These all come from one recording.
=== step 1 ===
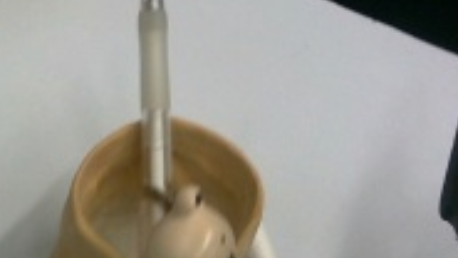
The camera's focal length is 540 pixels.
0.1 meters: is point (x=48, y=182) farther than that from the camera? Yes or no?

yes

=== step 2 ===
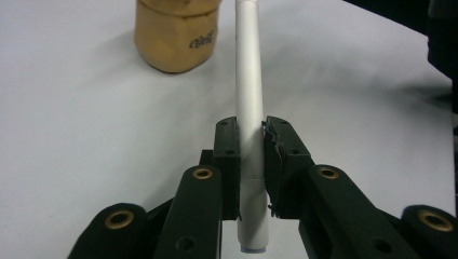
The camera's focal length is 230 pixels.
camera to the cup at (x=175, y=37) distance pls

0.203 meters

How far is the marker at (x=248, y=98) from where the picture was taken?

0.092 meters

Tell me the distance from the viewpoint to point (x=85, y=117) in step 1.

0.312 meters

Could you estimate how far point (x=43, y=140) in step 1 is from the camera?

0.290 meters

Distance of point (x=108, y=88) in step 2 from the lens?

0.210 meters

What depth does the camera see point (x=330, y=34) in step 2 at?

0.345 meters

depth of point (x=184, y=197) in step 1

0.161 meters

